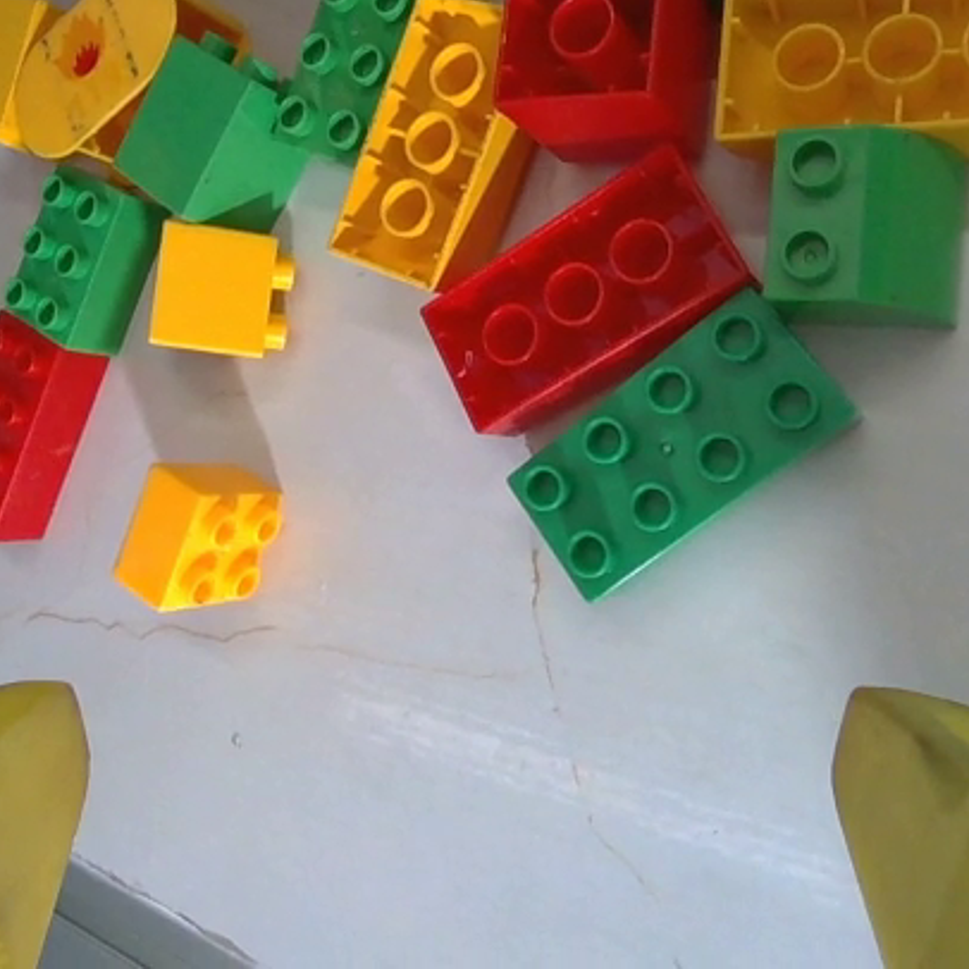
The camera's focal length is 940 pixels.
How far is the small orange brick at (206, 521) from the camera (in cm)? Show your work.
Physical size: about 3.8 cm
Endpoints: (175, 609), (227, 465)
Size in the image = sqrt((227 - 175)^2 + (609 - 465)^2) = 153 px
Depth = focal length * physical size / size in the image = 940 * 3.8 / 153 = 23.3 cm
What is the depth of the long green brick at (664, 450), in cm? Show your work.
Physical size: about 6.3 cm
Endpoints: (541, 536), (807, 351)
Size in the image = sqrt((807 - 541)^2 + (536 - 351)^2) = 324 px
Depth = focal length * physical size / size in the image = 940 * 6.3 / 324 = 18.3 cm
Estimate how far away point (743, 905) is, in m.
0.187
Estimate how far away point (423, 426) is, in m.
0.231
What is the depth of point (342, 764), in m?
0.235
